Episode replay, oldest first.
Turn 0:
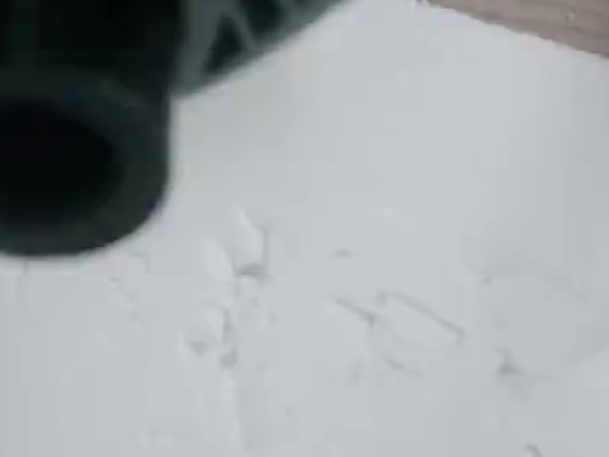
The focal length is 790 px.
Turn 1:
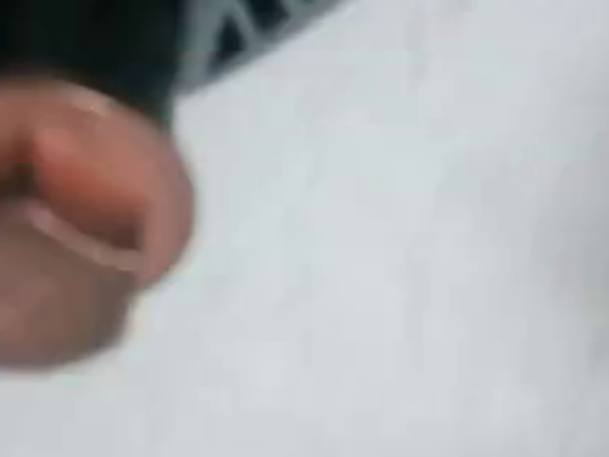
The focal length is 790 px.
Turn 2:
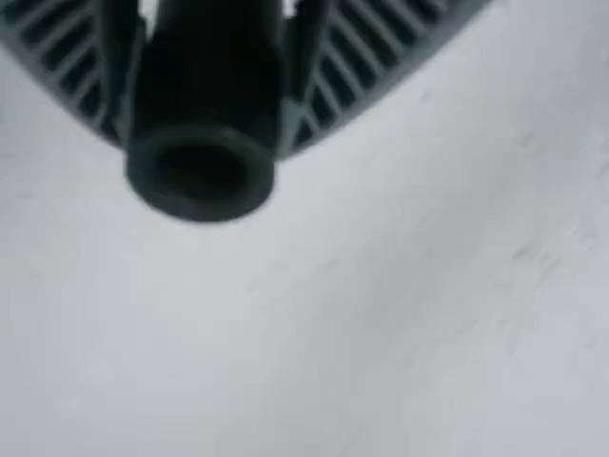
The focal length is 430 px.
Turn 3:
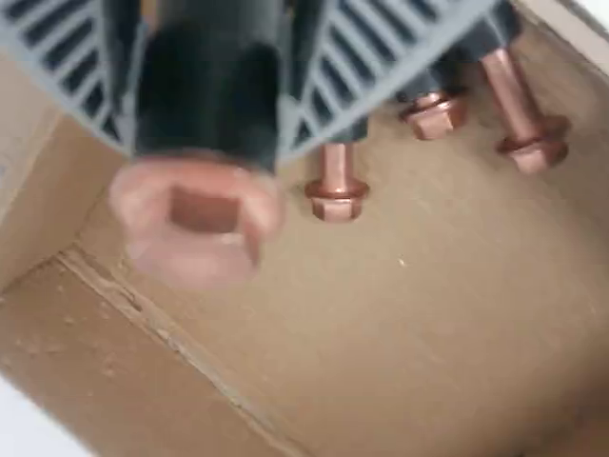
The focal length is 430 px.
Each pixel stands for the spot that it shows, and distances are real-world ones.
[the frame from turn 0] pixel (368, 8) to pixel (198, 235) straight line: 81 mm
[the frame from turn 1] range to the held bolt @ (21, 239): 89 mm
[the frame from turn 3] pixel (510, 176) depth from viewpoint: 166 mm
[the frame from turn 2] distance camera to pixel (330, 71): 97 mm
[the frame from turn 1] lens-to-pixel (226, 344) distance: 272 mm
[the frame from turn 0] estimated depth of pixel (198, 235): 235 mm
